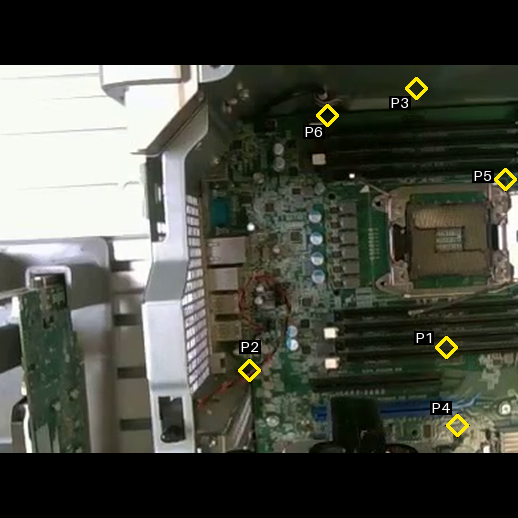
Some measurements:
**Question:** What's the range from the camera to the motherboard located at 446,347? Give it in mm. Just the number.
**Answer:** 349

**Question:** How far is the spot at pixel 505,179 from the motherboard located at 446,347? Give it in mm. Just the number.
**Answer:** 124

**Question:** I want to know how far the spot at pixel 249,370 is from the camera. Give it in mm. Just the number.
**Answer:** 365

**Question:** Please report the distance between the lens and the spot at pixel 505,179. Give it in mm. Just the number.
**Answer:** 345

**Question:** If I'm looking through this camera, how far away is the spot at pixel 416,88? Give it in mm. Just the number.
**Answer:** 313

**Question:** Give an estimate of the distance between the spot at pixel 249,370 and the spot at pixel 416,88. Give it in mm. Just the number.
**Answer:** 216

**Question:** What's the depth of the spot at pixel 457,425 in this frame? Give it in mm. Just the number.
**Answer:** 351

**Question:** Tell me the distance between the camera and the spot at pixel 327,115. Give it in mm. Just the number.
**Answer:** 354

